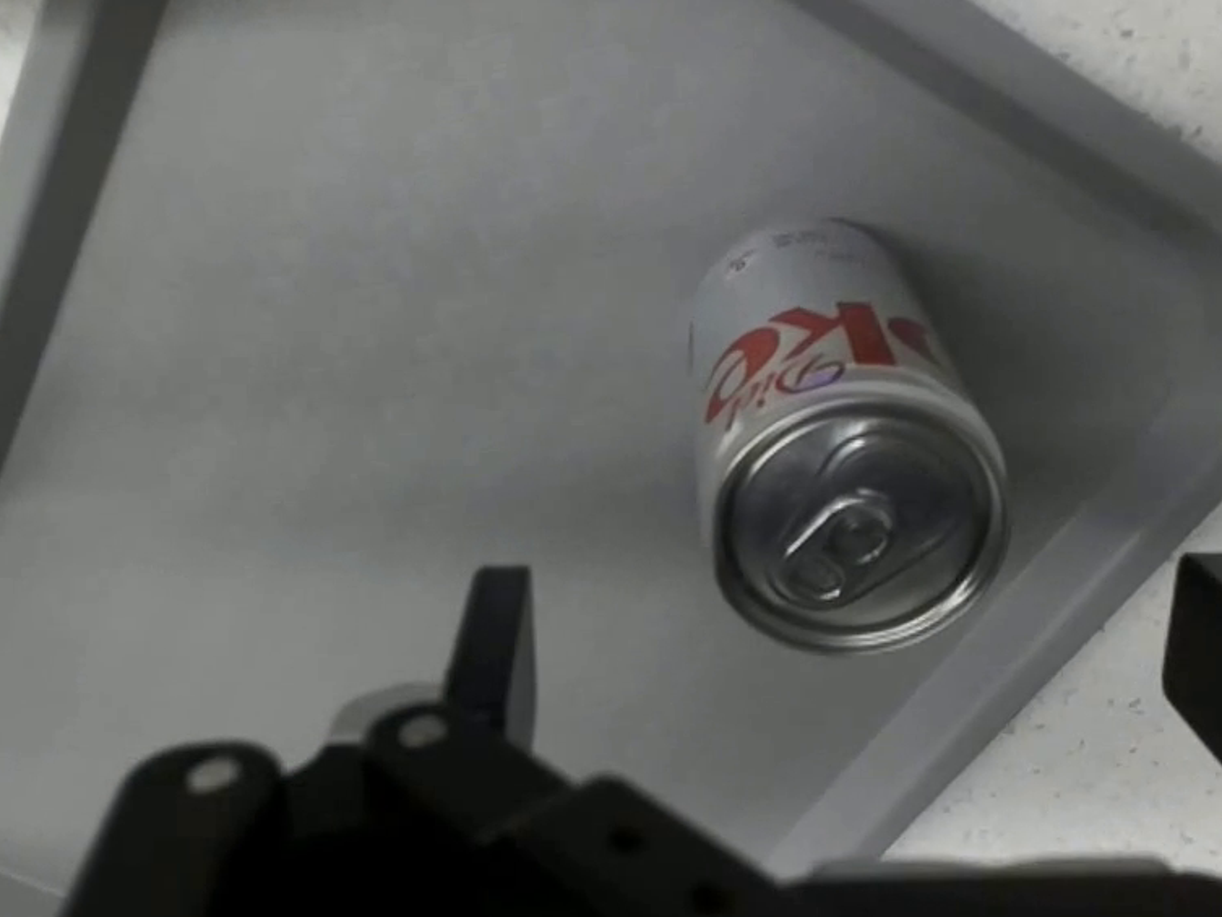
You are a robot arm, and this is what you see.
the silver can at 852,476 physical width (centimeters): 5.2
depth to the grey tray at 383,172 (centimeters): 29.6
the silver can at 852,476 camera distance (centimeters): 21.5
